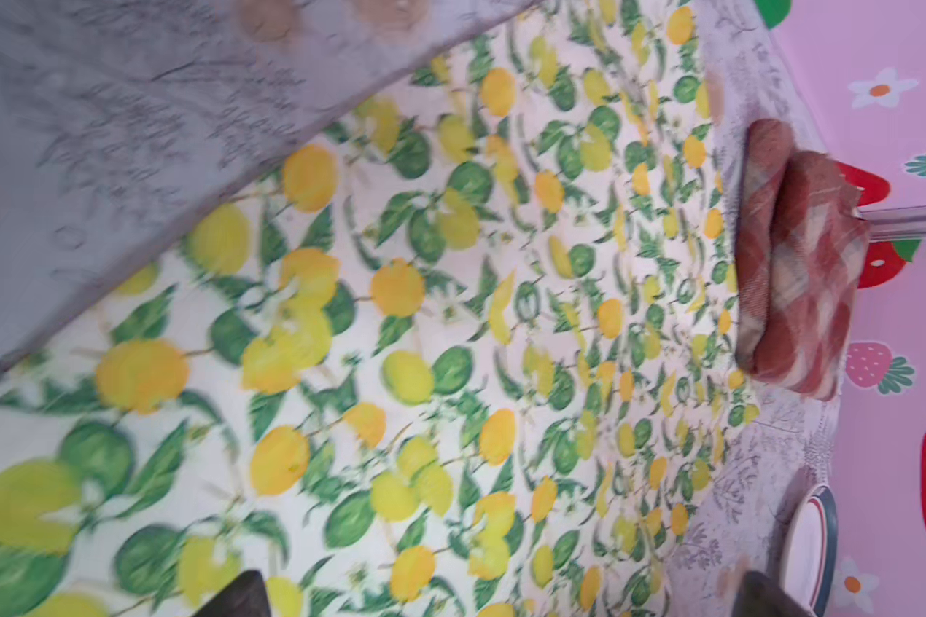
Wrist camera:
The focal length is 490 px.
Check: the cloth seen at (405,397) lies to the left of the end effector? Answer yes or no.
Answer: yes
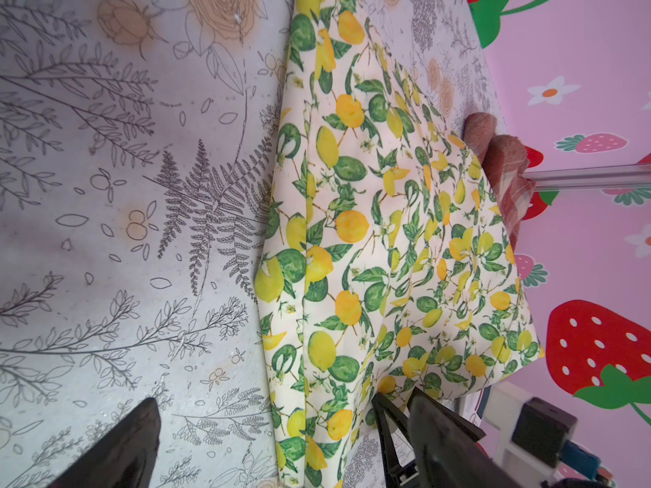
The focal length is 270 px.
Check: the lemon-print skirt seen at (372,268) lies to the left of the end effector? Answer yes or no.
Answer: no
